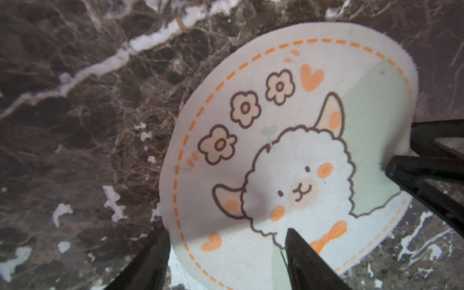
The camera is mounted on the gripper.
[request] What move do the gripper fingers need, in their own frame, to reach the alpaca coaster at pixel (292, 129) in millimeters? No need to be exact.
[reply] right 38 mm, then up 52 mm, then forward 28 mm
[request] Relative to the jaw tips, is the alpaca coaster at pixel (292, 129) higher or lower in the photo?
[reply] higher
